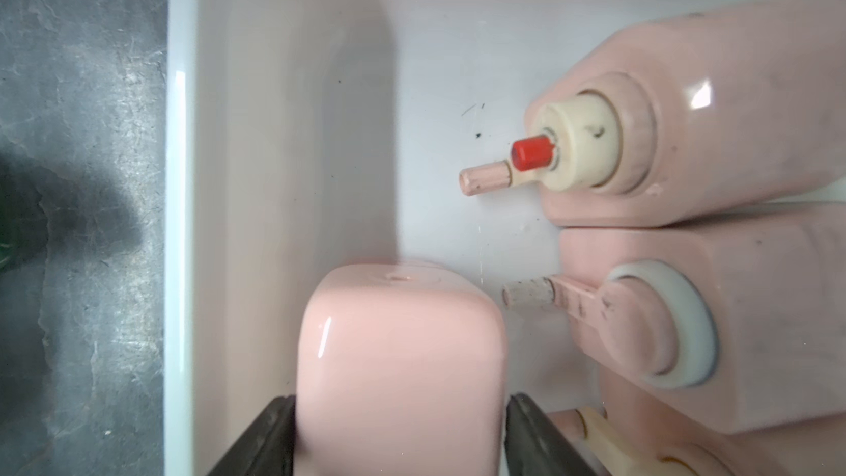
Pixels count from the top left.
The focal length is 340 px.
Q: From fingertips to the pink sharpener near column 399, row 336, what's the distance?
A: 0.028 m
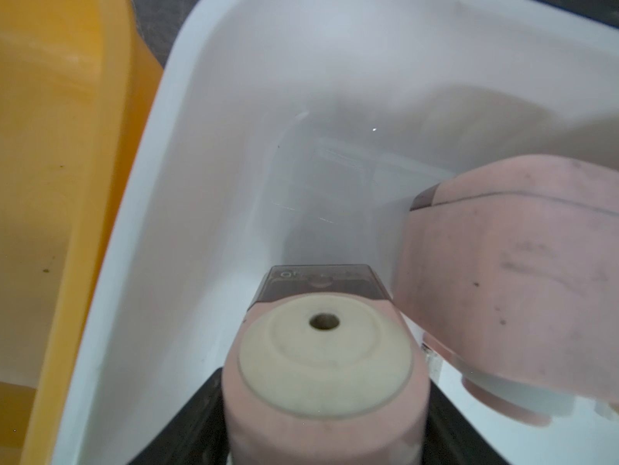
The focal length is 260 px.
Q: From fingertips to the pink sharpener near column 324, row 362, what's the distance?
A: 0.036 m
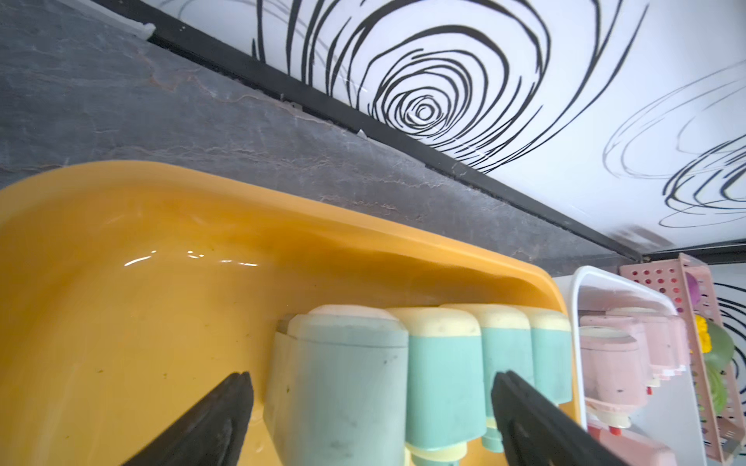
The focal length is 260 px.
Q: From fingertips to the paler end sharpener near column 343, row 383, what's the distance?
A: 0.014 m
